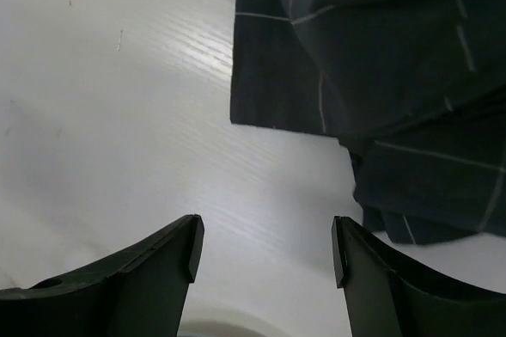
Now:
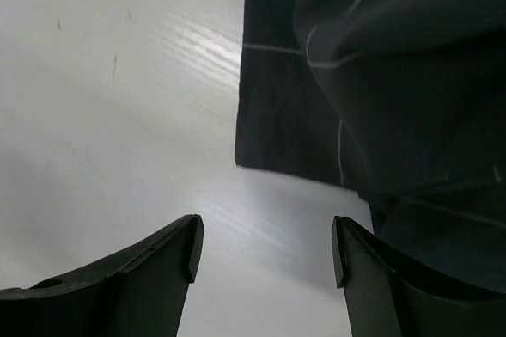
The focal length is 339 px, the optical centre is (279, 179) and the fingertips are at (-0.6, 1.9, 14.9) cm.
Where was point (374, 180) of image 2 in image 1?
[349, 125]
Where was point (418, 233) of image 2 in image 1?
[391, 172]
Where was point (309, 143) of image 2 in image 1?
[294, 99]
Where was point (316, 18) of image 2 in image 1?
out of view
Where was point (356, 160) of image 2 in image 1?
[336, 109]
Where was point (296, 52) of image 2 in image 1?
[282, 19]
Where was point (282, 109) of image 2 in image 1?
[270, 69]
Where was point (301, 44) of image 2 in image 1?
[286, 9]
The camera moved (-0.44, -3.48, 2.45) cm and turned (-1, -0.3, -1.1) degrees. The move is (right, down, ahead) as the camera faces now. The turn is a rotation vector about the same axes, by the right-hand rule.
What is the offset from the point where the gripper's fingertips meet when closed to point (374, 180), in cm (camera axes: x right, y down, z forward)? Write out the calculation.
Match in image 1: (349, 125)
Lens distortion: small
Without the rotation = (349, 125) rotated by (1, 0.3, 1.1) degrees = (352, 120)
Parallax in y = 120 - 180 = -60 px
Pixels from centre = 120 - 179 = -59 px
Depth = (focal length × move down - pixels from centre × move ahead) / parallax = (339 × (-3.48) - (-59) × 2.45) / (-60) = (-1179.72 - (-144.55)) / (-60) = -1035.17 / (-60) = 17.3 cm
Right of the camera = (x - centre x) × depth / focal length = (374 - 279) × 17.3 / 339 = 4.8 cm
Down from the camera = (y - centre y) × depth / focal length = (180 - 179) × 17.3 / 339 = 0.1 cm
From the fingertips = (right, down, depth) - fingertips = (4.8, 0.1, 17.3) - (-0.6, 1.9, 14.9) = (5.4, -1.8, 2.4) cm
Between the fingers? no
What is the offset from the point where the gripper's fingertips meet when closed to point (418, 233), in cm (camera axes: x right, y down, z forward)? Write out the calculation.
Match in image 1: (391, 172)
Lens distortion: small
Without the rotation = (391, 172) rotated by (1, 0.3, 1.1) degrees = (393, 168)
Parallax in y = 168 - 233 = -65 px
Pixels from centre = 168 - 179 = -11 px
Depth = (focal length × move down - pixels from centre × move ahead) / parallax = (339 × (-3.48) - (-11) × 2.45) / (-65) = (-1179.72 - (-26.95)) / (-65) = -1152.77 / (-65) = 17.7 cm
Right of the camera = (x - centre x) × depth / focal length = (418 - 279) × 17.7 / 339 = 7.3 cm
Down from the camera = (y - centre y) × depth / focal length = (233 - 179) × 17.7 / 339 = 2.8 cm
From the fingertips = (right, down, depth) - fingertips = (7.3, 2.8, 17.7) - (-0.6, 1.9, 14.9) = (7.9, 0.9, 2.8) cm
Between the fingers? no
